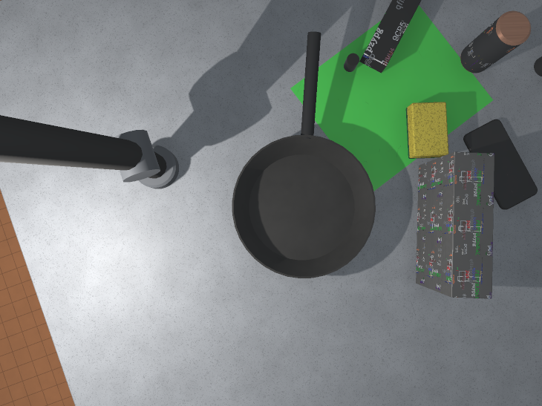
> Measure pixel (318, 165) to the sponge near (427, 130), straight line. Use centimeters.
19.3
> Which object lies further away from the lens, the box near (456, 225) or the pan near (304, 197)?
pan
> How much is the distance from the box near (456, 225) to pixel (20, 133)? Use centimeters.
55.4
